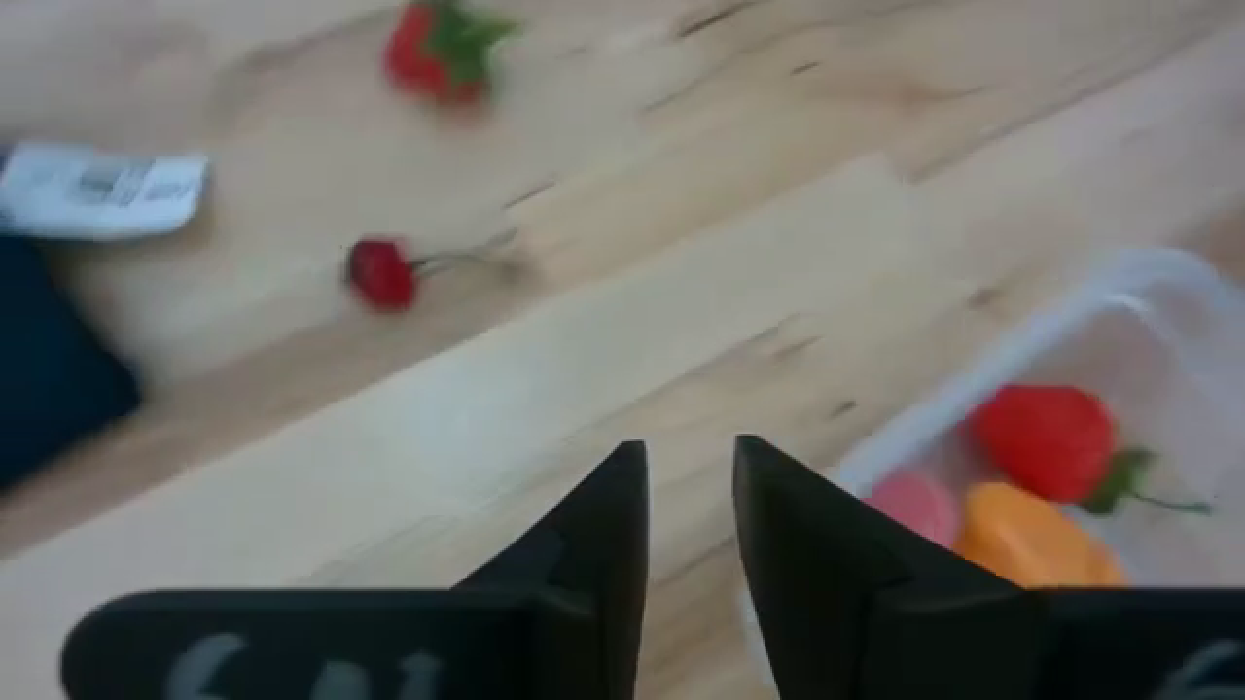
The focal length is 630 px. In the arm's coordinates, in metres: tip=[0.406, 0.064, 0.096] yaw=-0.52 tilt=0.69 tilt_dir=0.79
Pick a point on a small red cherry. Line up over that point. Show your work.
Small red cherry: at (382, 271)
Spot straight below the gripper: (599, 509)
Error right in the picture: about -0.071 m
Error up in the picture: about 0.070 m
Picture right, in the arm's axes = (cos(yaw), sin(yaw)) = (cos(-0.52), sin(-0.52)) = (0.868, -0.497)
Picture up, in the arm's axes = (-sin(yaw), cos(yaw)) = (0.497, 0.868)
Move = error right * picture right + error up * picture up = -0.071 * (0.868, -0.497) + 0.070 * (0.497, 0.868) = (-0.027, 0.096) m
Target = tip + move = (0.406, 0.064) + (-0.027, 0.096) = (0.379, 0.160) m
Distance to move = sqrt((-0.027)^2 + 0.096^2) = 0.100 m
Lined up before the move (within 0.02 m)? 0.100 >= 0.02, so no
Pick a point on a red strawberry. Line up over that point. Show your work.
Red strawberry: at (432, 45)
Spot straight below the gripper: (599, 509)
Error right in the picture: about -0.061 m
Error up in the picture: about 0.143 m
Picture right, in the arm's axes = (cos(yaw), sin(yaw)) = (cos(-0.52), sin(-0.52)) = (0.868, -0.497)
Picture up, in the arm's axes = (-sin(yaw), cos(yaw)) = (0.497, 0.868)
Move = error right * picture right + error up * picture up = -0.061 * (0.868, -0.497) + 0.143 * (0.497, 0.868) = (0.018, 0.154) m
Target = tip + move = (0.406, 0.064) + (0.018, 0.154) = (0.424, 0.218) m
Distance to move = sqrt(0.018^2 + 0.154^2) = 0.155 m
Lined up before the move (within 0.02 m)? 0.155 >= 0.02, so no
